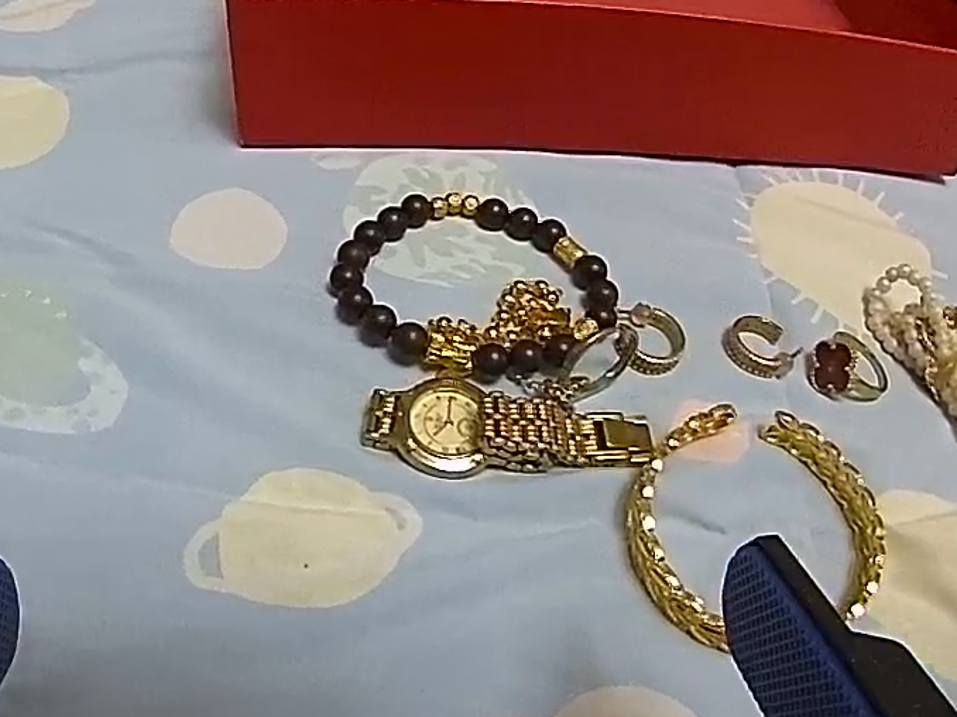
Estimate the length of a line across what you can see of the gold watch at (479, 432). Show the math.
Real span: about 5.5 cm
Opposite edges: (365, 406), (618, 465)
Span in pixels = sqrt((618 - 365)^2 + (465 - 406)^2) = 260 px
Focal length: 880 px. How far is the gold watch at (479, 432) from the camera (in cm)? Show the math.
Distance from the camera = focal length * real span / span in pixels = 880 * 5.5 / 260 = 18.6 cm
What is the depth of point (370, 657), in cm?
15.1
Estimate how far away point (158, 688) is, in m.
0.14
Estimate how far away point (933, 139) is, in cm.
23.7
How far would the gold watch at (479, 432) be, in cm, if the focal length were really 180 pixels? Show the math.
Distance from the camera = focal length * real span / span in pixels = 180 * 5.5 / 260 = 3.8 cm
